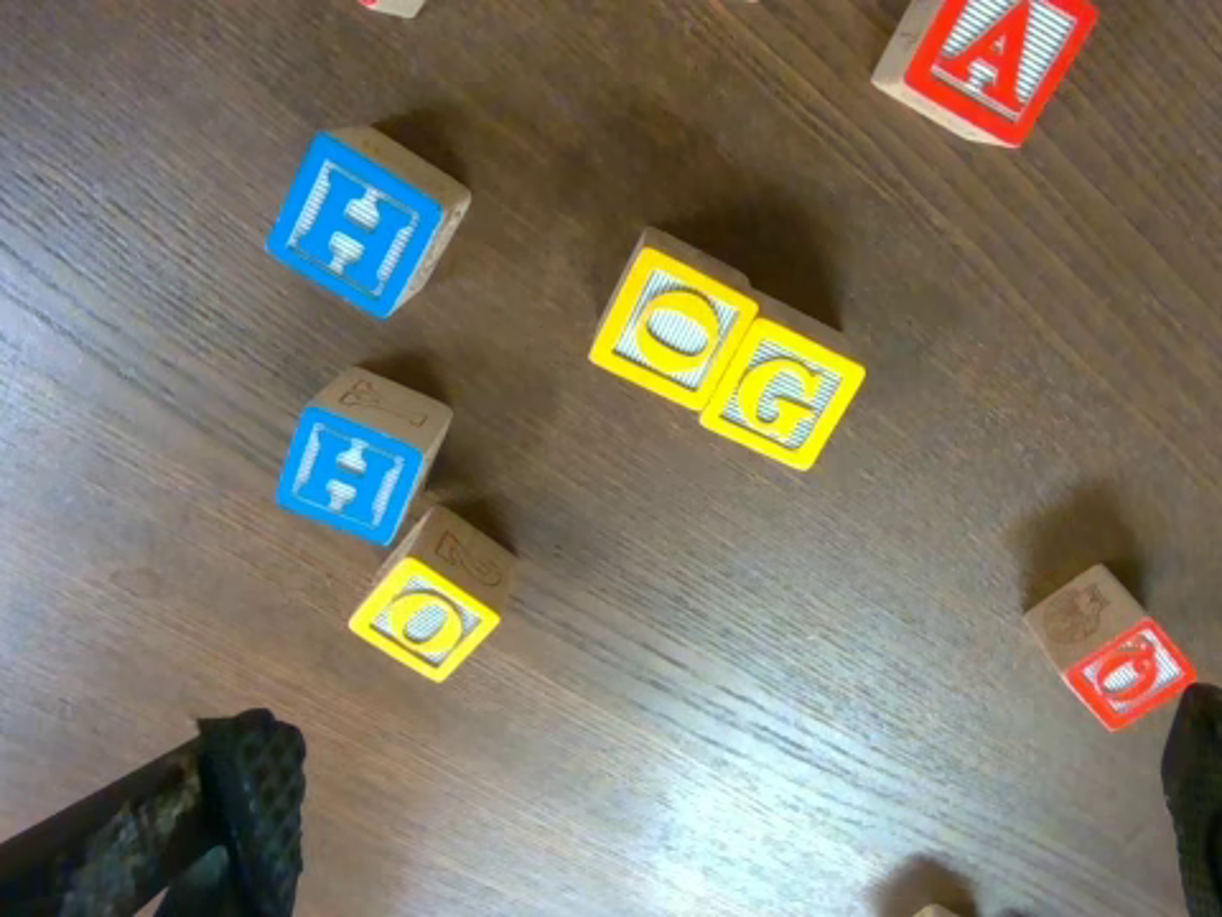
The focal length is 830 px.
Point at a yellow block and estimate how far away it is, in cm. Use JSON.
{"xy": [790, 385], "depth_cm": 19.9}
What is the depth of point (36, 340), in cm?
21.9
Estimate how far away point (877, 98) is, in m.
0.202
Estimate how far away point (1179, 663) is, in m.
0.236
